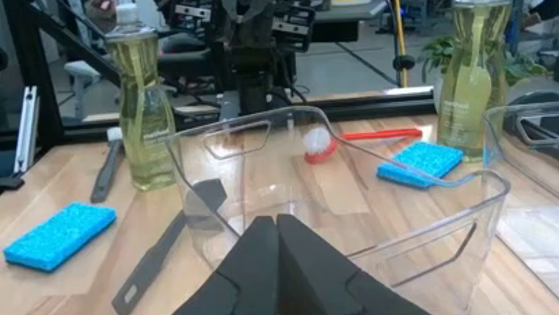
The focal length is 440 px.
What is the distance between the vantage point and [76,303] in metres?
0.359

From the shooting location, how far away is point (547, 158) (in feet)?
1.934

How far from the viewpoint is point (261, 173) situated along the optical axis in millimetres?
588

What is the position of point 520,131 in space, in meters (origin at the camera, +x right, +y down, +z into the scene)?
(0.342, -0.038, 0.664)

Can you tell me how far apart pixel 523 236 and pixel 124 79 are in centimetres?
45.9

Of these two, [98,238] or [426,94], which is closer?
[98,238]

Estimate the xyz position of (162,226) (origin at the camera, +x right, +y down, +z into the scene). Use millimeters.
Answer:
(-130, 75, 471)

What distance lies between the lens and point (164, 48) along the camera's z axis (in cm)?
124.1

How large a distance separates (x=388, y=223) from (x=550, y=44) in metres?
5.273

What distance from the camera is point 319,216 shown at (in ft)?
1.564

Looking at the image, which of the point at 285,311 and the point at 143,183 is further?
the point at 143,183

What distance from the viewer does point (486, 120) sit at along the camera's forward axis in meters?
0.569

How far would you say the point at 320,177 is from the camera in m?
0.570

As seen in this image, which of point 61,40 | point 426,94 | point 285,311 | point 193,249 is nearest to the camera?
point 285,311

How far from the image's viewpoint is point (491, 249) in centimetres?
41.2

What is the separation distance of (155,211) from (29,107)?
1.157 ft

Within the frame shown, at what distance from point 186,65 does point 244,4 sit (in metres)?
0.670

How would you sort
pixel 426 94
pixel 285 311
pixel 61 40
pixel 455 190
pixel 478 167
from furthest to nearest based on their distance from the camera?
pixel 426 94 → pixel 61 40 → pixel 478 167 → pixel 455 190 → pixel 285 311

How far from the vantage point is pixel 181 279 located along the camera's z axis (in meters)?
0.386

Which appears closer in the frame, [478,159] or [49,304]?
[49,304]

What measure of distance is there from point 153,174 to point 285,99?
31.3 cm

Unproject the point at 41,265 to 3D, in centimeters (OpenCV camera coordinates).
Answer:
(-22.8, 10.3, 39.7)

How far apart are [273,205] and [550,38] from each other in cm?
542.6
